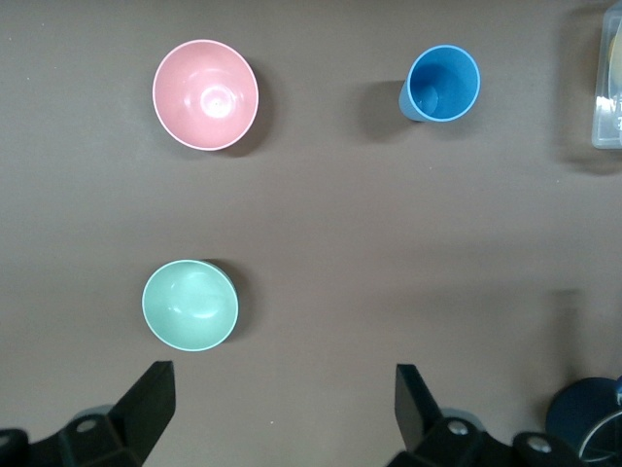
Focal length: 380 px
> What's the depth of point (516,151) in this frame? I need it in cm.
Somewhere near 53.8 cm.
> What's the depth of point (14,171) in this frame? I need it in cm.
Somewhere near 54.9 cm.
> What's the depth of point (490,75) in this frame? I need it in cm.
Somewhere near 52.2 cm.
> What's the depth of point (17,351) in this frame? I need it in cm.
Somewhere near 59.4 cm.
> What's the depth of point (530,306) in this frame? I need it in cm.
Somewhere near 57.5 cm.
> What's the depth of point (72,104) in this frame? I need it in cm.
Somewhere near 53.3 cm.
